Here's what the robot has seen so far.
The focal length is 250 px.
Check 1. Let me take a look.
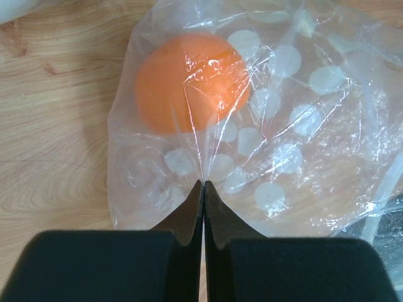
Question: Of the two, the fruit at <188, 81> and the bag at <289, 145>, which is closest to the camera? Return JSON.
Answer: {"result": "fruit"}

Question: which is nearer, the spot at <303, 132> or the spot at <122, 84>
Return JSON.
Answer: {"result": "spot at <122, 84>"}

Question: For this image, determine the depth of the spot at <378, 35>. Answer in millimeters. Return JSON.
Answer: {"result_mm": 304}

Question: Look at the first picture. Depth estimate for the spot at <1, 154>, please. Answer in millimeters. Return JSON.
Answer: {"result_mm": 170}

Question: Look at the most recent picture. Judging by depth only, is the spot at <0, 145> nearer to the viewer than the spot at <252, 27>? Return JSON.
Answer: {"result": true}

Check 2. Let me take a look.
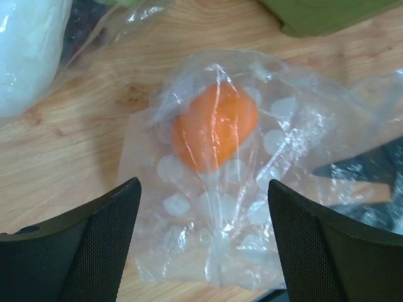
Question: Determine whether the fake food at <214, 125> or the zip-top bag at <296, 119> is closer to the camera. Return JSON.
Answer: {"result": "fake food"}

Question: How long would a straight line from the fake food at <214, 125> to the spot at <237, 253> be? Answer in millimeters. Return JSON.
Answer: {"result_mm": 159}

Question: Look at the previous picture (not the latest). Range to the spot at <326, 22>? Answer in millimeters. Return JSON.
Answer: {"result_mm": 267}

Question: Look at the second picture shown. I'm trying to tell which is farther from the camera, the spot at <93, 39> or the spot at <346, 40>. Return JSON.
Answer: {"result": "spot at <346, 40>"}

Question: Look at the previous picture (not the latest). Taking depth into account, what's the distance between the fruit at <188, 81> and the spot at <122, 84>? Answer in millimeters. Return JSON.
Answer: {"result_mm": 86}

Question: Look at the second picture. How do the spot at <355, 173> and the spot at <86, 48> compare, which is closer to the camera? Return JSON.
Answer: {"result": "spot at <86, 48>"}

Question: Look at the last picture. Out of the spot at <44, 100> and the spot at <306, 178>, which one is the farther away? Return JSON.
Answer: {"result": "spot at <306, 178>"}

